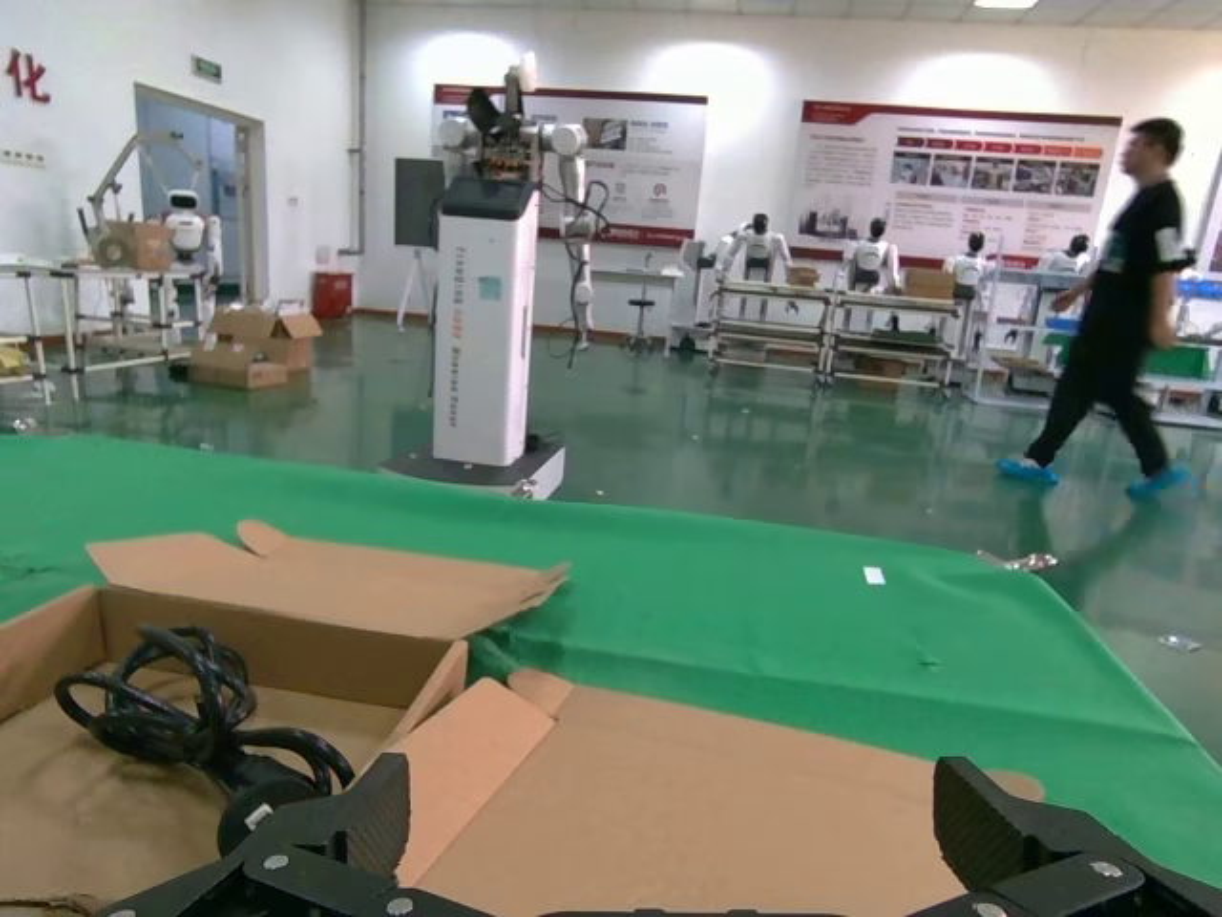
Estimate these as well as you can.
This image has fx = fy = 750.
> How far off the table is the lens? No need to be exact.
28 cm
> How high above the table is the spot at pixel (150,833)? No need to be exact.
0 cm
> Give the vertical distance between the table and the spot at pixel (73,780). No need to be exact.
0 cm
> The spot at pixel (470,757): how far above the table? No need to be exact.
3 cm
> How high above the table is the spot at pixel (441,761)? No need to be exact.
4 cm
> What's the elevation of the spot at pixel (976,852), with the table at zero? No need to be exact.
18 cm
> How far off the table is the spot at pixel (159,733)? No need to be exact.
3 cm
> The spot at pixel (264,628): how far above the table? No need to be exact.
4 cm
